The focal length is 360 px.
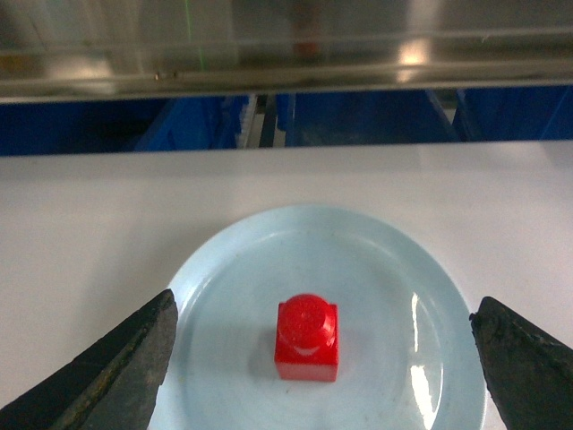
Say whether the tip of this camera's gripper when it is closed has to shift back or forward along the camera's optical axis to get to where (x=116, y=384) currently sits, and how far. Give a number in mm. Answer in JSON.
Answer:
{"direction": "back", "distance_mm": 30}

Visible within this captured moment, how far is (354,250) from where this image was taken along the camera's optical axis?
24.7 cm

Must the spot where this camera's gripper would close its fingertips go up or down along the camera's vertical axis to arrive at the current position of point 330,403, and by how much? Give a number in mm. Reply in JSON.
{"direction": "down", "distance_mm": 75}

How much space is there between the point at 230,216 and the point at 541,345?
0.23 metres

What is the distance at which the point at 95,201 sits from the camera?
300mm

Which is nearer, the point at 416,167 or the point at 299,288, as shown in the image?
the point at 299,288

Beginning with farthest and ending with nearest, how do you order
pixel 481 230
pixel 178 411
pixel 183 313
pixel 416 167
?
pixel 416 167
pixel 481 230
pixel 183 313
pixel 178 411

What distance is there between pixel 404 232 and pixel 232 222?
127mm

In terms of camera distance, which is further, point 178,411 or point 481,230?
point 481,230

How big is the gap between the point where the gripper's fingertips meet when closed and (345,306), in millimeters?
132

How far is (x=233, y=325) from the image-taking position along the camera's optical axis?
0.22 meters

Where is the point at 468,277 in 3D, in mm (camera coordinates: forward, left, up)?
(239, -119, -37)

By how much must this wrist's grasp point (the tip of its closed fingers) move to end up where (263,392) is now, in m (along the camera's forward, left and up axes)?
(0.098, 0.024, -0.072)

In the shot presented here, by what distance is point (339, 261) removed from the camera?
0.808 ft

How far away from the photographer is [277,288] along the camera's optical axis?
237mm

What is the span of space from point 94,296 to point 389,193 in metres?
0.23

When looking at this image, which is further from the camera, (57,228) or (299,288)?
(57,228)

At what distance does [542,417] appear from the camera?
7.6cm

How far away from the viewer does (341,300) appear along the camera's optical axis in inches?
9.05

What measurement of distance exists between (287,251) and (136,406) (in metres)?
0.18

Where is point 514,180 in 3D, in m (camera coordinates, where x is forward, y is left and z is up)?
(0.294, -0.185, 0.035)

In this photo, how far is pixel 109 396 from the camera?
0.226 ft

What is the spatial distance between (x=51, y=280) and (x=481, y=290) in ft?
0.97

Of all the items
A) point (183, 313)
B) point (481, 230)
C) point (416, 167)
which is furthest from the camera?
point (416, 167)

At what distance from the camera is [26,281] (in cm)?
25.6

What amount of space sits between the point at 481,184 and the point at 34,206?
0.37m

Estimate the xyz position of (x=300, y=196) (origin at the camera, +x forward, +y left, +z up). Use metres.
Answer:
(0.291, -0.008, 0.021)
